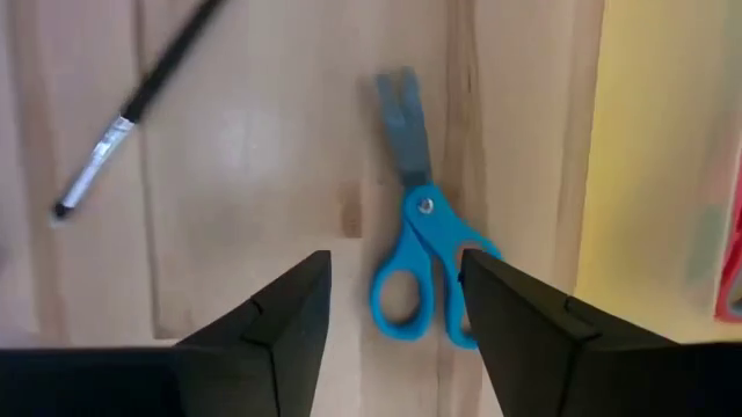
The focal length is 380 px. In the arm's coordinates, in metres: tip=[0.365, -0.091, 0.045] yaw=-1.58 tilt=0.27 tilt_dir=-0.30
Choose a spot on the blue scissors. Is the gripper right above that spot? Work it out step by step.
Blue scissors: pixel (436, 233)
Going straight down, the gripper lands at: (384, 237)
Offset right in the picture ~ 0.022 m
Offset up in the picture ~ 0.003 m
Picture right, in the arm's axes = (cos(yaw), sin(yaw)) = (cos(-1.58), sin(-1.58)) = (-0.009, -1.000)
Picture up, in the arm's axes = (-sin(yaw), cos(yaw)) = (1.000, -0.009)
Move = offset right * picture right + offset up * picture up = 0.022 * (-0.009, -1.000) + 0.003 * (1.000, -0.009) = (0.003, -0.022) m
Goal = tip + move = (0.365, -0.091) + (0.003, -0.022) = (0.368, -0.113) m
Distance to move = sqrt(0.003**2 + (-0.022)**2) = 0.022 m
Lined up (within 0.02 m)? 0.022 >= 0.02, so no
